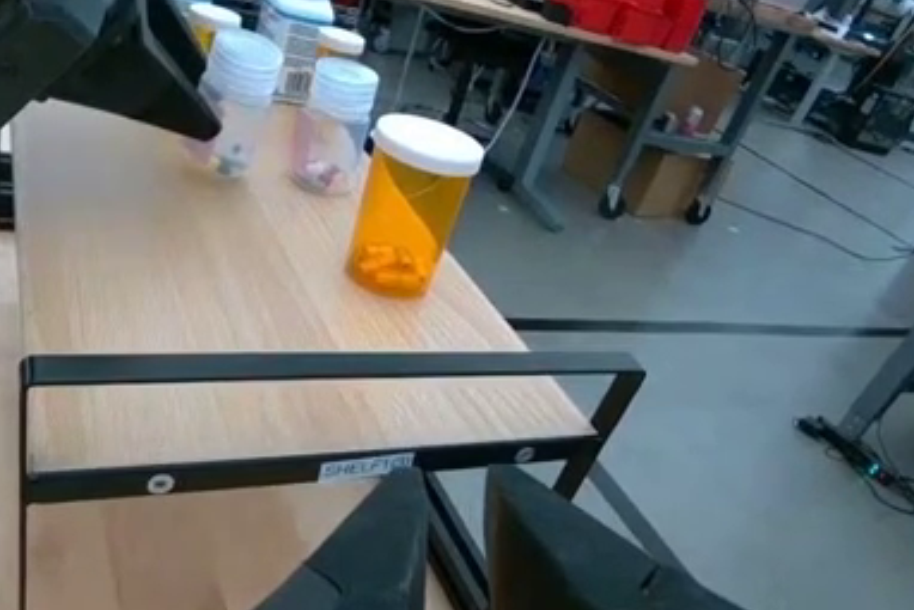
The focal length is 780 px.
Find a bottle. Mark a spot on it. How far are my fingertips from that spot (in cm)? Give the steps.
Where the fingertips would meet: pixel (451, 495), depth ≈ 10.9 cm
Bottle: pixel (343, 87), depth ≈ 37.2 cm
Ahead = object depth - fingertip depth = 37.2 - 10.9 = 26.3 cm
Right of the fingertips ≈ -2.6 cm
Down from the fingertips ≈ -15.1 cm
Straight-line distance = sqrt(ahead^2 + right^2 + down^2) = sqrt(26.3^2 + (-2.6)^2 + (-15.1)^2) = 30.4 cm
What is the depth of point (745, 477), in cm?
208.0
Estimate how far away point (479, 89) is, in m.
3.573
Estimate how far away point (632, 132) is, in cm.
325.8
